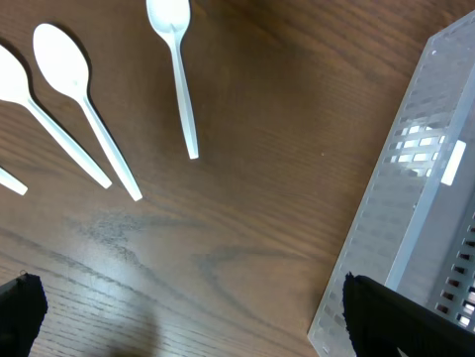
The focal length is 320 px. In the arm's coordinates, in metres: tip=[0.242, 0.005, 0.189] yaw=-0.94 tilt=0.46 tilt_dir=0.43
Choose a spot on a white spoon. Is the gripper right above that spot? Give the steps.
White spoon: at (61, 59)
Spot straight below the gripper: (168, 214)
Offset right in the picture ≈ -0.094 m
Offset up in the picture ≈ 0.134 m
Picture right, in the arm's axes = (cos(yaw), sin(yaw)) = (cos(-0.94), sin(-0.94)) = (0.590, -0.808)
Picture up, in the arm's axes = (-sin(yaw), cos(yaw)) = (0.808, 0.590)
Move = offset right × picture right + offset up × picture up = -0.094 × (0.590, -0.808) + 0.134 × (0.808, 0.590) = (0.053, 0.155) m
Goal = tip + move = (0.242, 0.005) + (0.053, 0.155) = (0.295, 0.160) m
Length of the move = √(0.053² + 0.155²) = 0.164 m
Lined up (within 0.02 m)? 0.164 ≥ 0.02, so no
